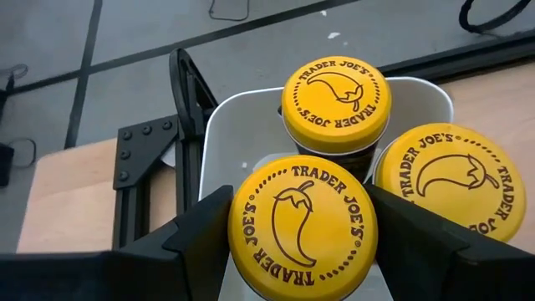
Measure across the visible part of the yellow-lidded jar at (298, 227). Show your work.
Physical size ≈ 4.7 cm
Opposite edges: (228, 227), (377, 227)
Size in pixels = 377 − 228 = 149 px
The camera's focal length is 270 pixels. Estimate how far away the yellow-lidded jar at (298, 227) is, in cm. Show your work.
Depth = focal length × physical size ÷ size in pixels = 270 × 4.7 ÷ 149 = 8.5 cm
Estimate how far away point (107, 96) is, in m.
1.51
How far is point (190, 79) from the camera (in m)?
0.26
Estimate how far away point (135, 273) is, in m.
0.04
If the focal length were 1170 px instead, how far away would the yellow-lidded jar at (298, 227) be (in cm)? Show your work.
Depth = focal length × physical size ÷ size in pixels = 1170 × 4.7 ÷ 149 = 36.9 cm
